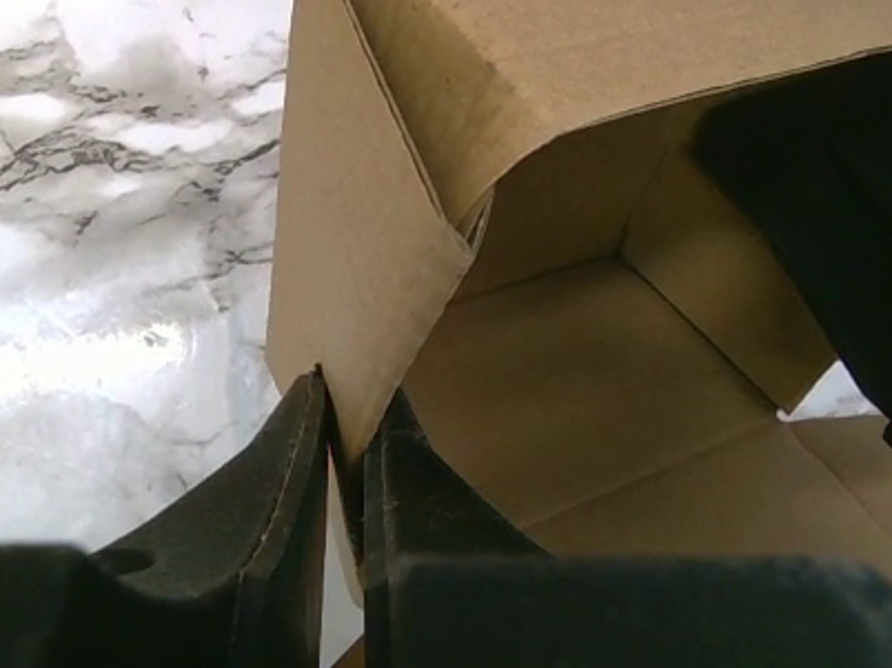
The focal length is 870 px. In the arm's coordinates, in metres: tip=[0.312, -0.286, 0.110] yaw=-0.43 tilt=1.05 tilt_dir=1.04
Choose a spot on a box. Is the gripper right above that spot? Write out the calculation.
Box: at (507, 243)
Where the gripper would land: (350, 402)
Offset right in the picture ≈ 0.047 m
Offset up in the picture ≈ 0.042 m
Picture right, in the arm's axes = (cos(yaw), sin(yaw)) = (cos(-0.43), sin(-0.43)) = (0.909, -0.417)
Picture up, in the arm's axes = (-sin(yaw), cos(yaw)) = (0.417, 0.909)
Move = offset right * picture right + offset up * picture up = 0.047 * (0.909, -0.417) + 0.042 * (0.417, 0.909) = (0.060, 0.019) m
New position = tip + move = (0.312, -0.286) + (0.060, 0.019) = (0.372, -0.267) m
Distance to move = sqrt(0.060^2 + 0.019^2) = 0.063 m
Lined up (within 0.02 m)? 0.063 >= 0.02, so no
